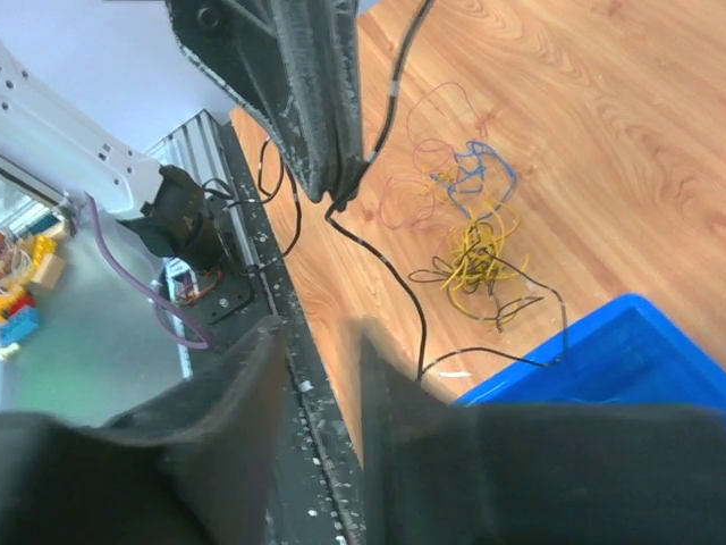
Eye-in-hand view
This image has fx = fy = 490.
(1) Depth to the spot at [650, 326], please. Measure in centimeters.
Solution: About 32.2 cm
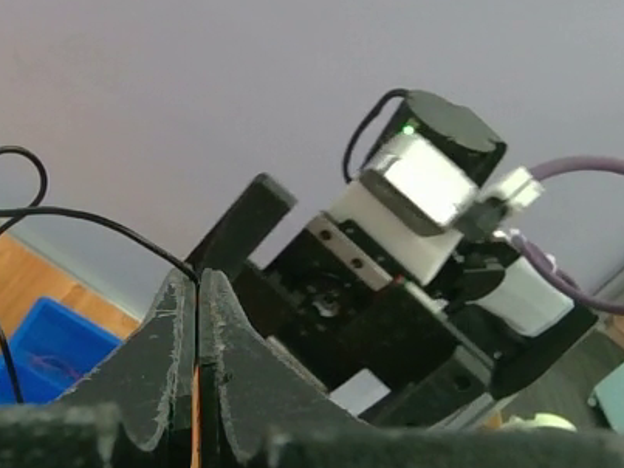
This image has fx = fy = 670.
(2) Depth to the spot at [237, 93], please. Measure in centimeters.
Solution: About 89.0 cm
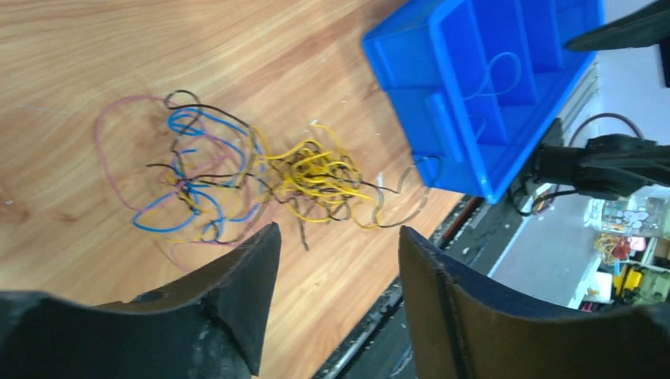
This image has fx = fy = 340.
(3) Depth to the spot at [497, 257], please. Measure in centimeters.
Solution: About 54.7 cm
